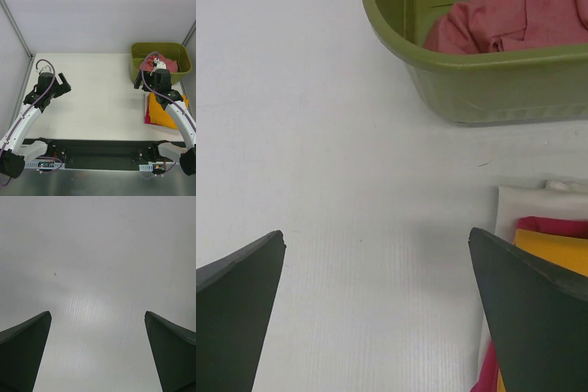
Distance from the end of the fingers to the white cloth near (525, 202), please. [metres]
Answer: Around 0.20 meters.
